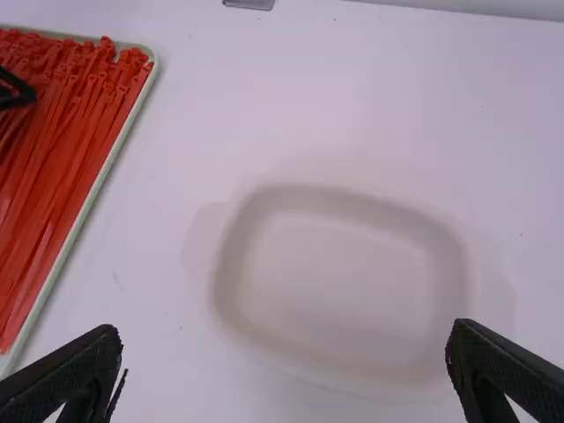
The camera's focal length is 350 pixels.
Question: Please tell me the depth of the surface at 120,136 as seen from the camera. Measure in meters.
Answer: 0.343 m

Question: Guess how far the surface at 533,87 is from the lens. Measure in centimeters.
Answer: 34.6 cm

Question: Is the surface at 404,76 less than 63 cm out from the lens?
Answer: yes

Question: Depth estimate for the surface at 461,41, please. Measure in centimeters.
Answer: 37.6 cm

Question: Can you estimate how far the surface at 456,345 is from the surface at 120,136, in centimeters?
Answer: 34.6 cm

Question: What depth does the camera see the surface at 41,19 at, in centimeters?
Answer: 43.2 cm

